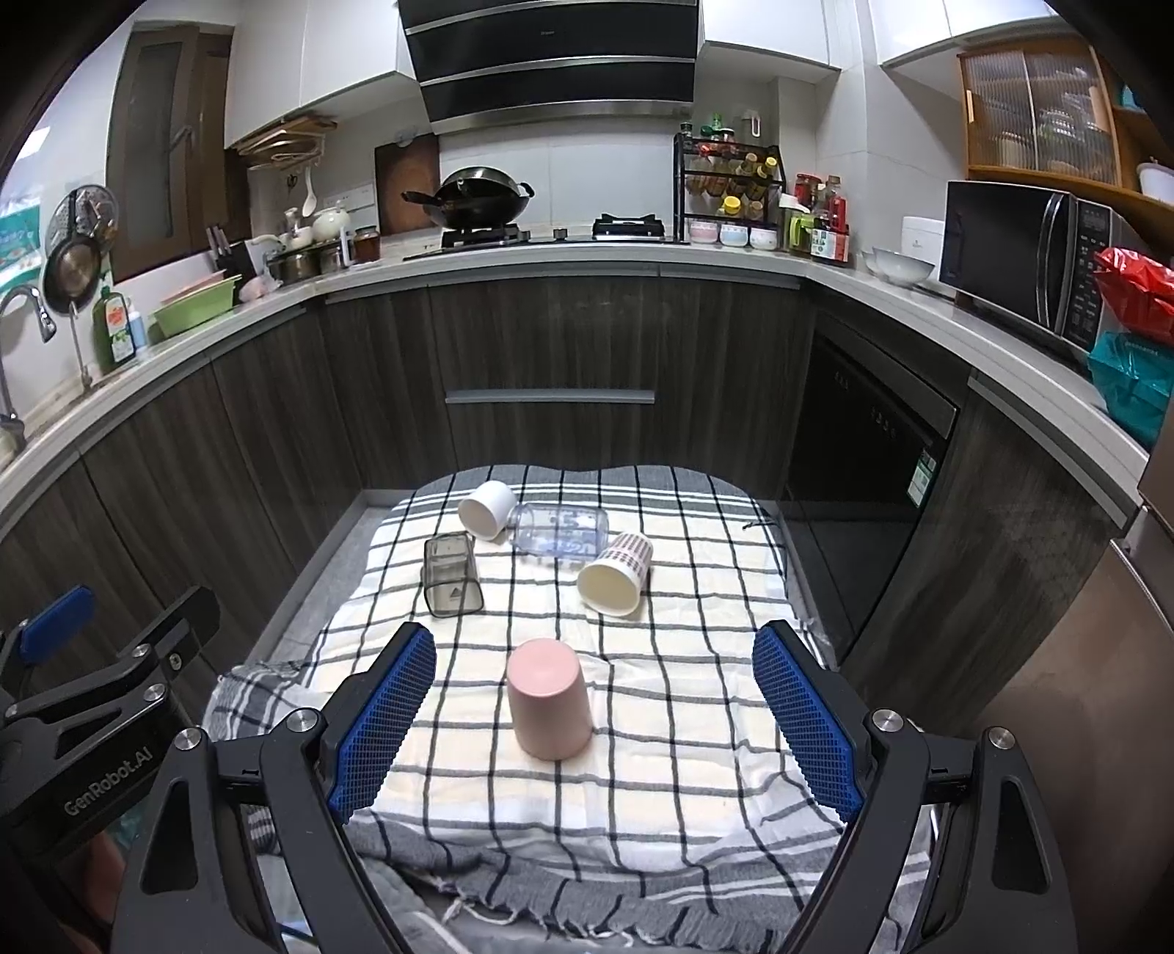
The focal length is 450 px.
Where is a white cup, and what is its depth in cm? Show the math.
Location: (486, 508)
Edge pixels: (471, 492), (505, 525)
Apparent size = sqrt((505 - 471)^2 + (525 - 492)^2) = 47 px
Physical size: about 6.4 cm
Distance = focal length * physical size / apparent size = 450 * 6.4 / 47 = 61.3 cm
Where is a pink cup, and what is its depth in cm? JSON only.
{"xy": [544, 674], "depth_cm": 32.9}
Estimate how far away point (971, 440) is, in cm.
44.2
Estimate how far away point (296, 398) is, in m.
1.040
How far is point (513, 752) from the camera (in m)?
0.371
